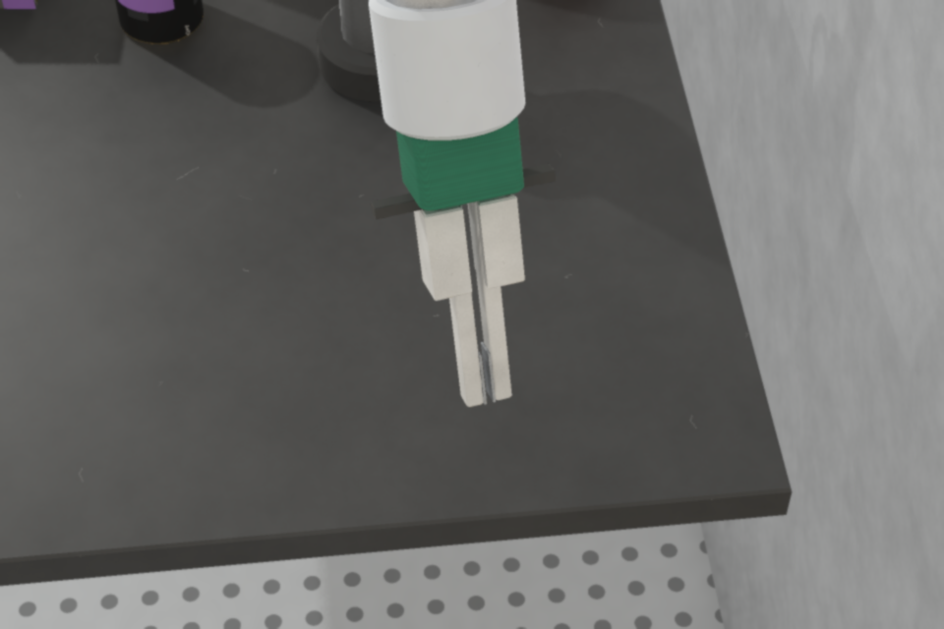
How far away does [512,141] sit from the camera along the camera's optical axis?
2.735 feet

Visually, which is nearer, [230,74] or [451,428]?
[451,428]

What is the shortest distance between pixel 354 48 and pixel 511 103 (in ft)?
1.778

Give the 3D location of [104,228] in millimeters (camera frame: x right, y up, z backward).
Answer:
(-260, 61, -1272)

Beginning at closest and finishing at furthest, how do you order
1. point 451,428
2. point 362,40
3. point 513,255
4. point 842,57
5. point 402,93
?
point 402,93, point 513,255, point 451,428, point 362,40, point 842,57

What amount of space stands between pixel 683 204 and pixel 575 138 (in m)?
0.101

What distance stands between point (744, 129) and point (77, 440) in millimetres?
899

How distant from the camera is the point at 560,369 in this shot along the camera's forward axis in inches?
46.90

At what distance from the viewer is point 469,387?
90.5 cm

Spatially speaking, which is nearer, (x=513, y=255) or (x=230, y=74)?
(x=513, y=255)

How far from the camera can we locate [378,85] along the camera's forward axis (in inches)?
52.65

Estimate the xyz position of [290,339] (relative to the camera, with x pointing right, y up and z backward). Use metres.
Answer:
(-0.122, -0.017, -1.207)

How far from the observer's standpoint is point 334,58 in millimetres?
1337

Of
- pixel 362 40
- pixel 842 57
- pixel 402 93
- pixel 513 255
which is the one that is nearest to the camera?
pixel 402 93

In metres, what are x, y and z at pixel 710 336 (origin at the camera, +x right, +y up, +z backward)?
(0.160, -0.015, -1.209)

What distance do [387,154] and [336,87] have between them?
0.248 ft

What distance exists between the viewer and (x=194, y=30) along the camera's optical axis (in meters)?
1.400

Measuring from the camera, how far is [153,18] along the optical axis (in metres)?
1.370

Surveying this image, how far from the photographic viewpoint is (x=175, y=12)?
137.2 cm

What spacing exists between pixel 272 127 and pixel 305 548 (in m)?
0.361

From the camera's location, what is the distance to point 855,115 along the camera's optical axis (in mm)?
1437

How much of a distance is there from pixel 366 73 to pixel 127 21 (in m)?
0.200
